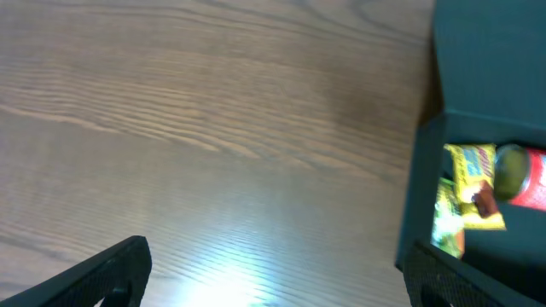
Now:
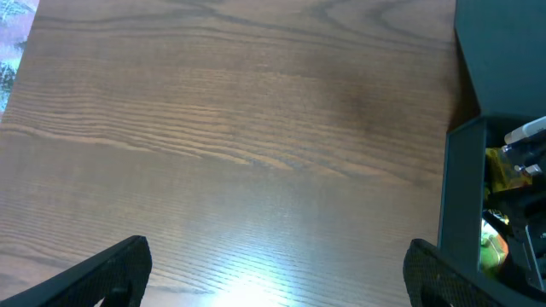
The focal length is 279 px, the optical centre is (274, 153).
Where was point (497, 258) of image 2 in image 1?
[454, 255]
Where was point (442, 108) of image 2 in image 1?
[413, 104]
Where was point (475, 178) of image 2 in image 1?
[435, 174]
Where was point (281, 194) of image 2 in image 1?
[248, 183]
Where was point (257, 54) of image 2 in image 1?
[232, 39]
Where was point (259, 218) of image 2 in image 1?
[224, 205]
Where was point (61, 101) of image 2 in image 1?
[29, 76]
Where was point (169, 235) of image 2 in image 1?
[132, 219]
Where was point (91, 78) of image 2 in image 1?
[61, 54]
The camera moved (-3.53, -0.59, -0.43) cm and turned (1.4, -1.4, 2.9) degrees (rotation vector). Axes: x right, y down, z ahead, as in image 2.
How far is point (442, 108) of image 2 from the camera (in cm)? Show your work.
Same point in image 1: (413, 104)
Lens distortion: small
Corrected for the turn = (413, 104) rotated by (-1.4, 1.4, -2.9) degrees = (418, 103)
Parallax in x = 418 - 442 = -24 px
Pixels from centre = 418 - 274 = 144 px
Depth = (focal length × move right - pixels from centre × move ahead) / parallax = (279 × (-3.53) - 144 × (-0.43)) / (-24) = (-984.87 - (-61.92)) / (-24) = -922.95 / (-24) = 38.5 cm
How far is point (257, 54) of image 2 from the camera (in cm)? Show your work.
Same point in image 1: (232, 39)
Lens distortion: small
Corrected for the turn = (232, 39) rotated by (-1.4, 1.4, -2.9) degrees = (234, 49)
Parallax in x = 234 - 257 = -23 px
Pixels from centre = 234 - 274 = -40 px
Depth = (focal length × move right - pixels from centre × move ahead) / parallax = (279 × (-3.53) - (-40) × (-0.43)) / (-23) = (-984.87 - 17.2) / (-23) = -1002.07 / (-23) = 43.6 cm
